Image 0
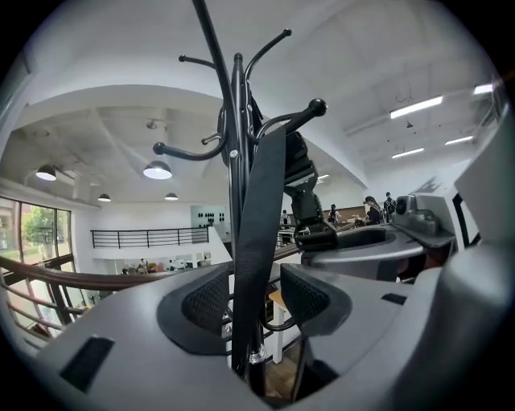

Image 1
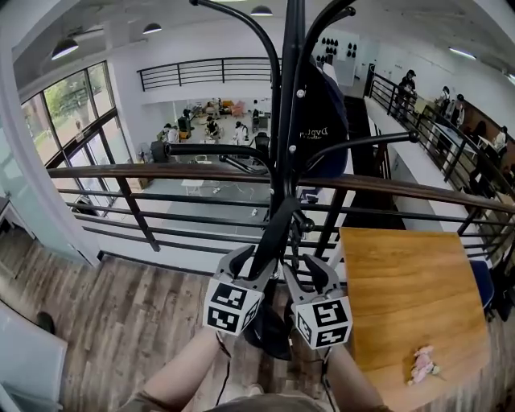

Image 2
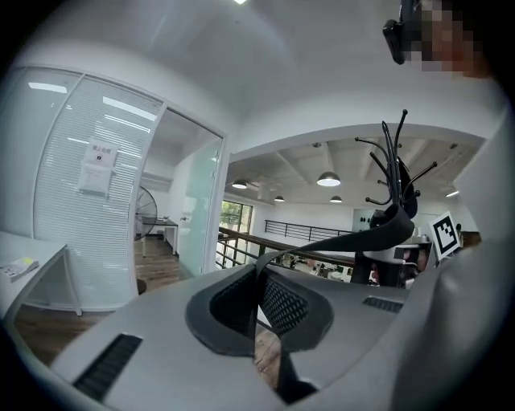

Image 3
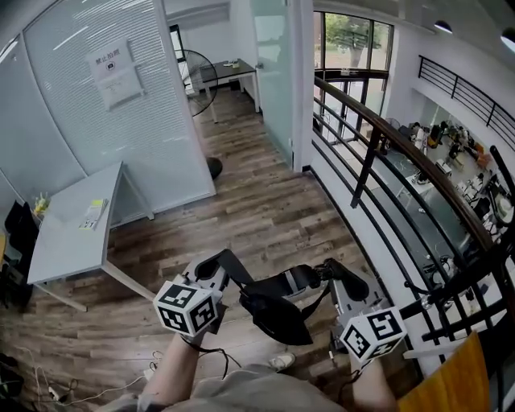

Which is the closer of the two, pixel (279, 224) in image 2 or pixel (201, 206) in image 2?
Pixel (201, 206) in image 2.
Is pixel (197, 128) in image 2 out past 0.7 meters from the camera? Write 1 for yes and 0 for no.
1
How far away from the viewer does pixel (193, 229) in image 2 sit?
Roughly 1.64 meters.
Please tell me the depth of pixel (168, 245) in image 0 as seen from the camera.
Roughly 4.74 meters.
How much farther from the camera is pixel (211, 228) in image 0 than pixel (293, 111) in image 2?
4.91 meters.
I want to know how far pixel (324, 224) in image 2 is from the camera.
Roughly 5.50 meters.
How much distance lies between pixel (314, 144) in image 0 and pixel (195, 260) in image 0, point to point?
Roughly 6.53 meters.
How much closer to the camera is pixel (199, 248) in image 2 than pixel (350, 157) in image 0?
0.93 meters.
